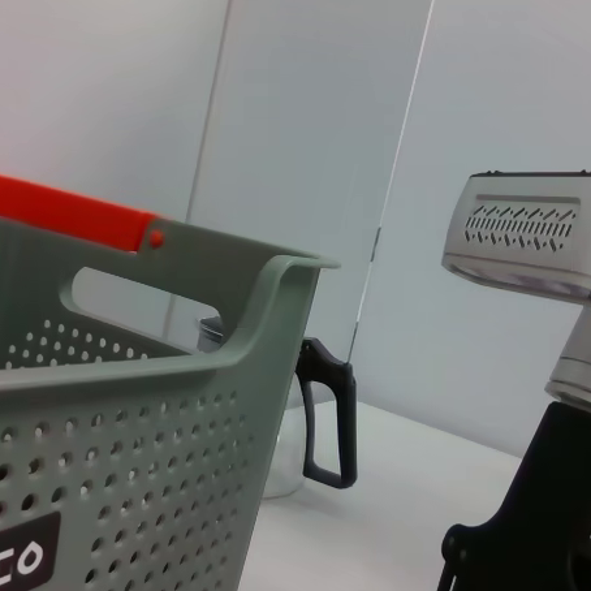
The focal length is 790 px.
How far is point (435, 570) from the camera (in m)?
0.526
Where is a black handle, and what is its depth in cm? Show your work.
Location: (319, 366)
Endpoints: (323, 345), (334, 487)
Apparent size = √((334 − 323)² + (487 − 345)²) = 142 px
Actual size ≈ 10.5 cm
Distance from the camera = focal length × actual size ÷ apparent size = 790 × 10.5 ÷ 142 = 58.4 cm
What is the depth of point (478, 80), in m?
0.896
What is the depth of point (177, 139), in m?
0.601
